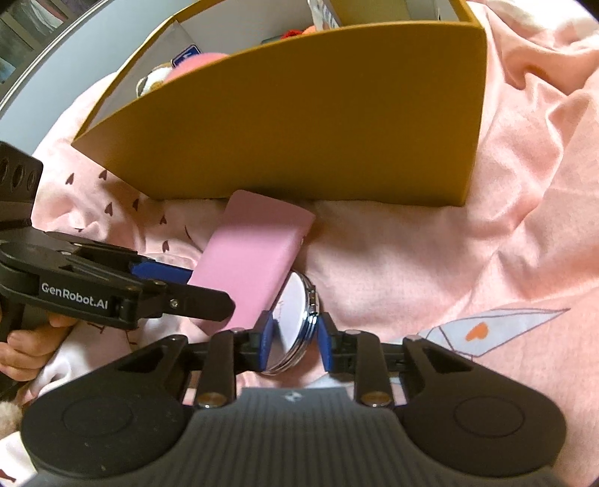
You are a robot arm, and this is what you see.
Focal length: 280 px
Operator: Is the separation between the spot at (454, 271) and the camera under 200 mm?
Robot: yes
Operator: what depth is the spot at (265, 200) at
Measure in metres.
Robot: Around 0.186 m.
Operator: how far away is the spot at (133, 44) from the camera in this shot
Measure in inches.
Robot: 44.4 in, roughly.
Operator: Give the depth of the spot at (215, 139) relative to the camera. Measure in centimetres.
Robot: About 14.8 cm from the camera.
